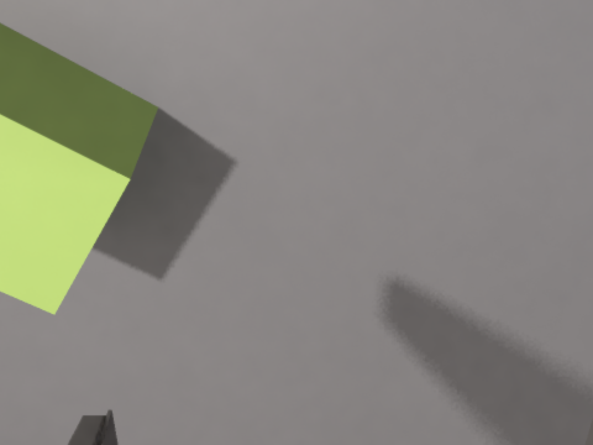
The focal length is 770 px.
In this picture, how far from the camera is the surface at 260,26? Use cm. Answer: Depth: 21.6 cm.
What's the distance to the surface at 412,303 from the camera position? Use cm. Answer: That's 26.8 cm.
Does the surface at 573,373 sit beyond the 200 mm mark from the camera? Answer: yes
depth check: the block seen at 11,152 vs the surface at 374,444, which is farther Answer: It would be the surface at 374,444.
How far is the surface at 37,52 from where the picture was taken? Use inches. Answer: Its depth is about 8.5 in.
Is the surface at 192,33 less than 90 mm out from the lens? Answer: no
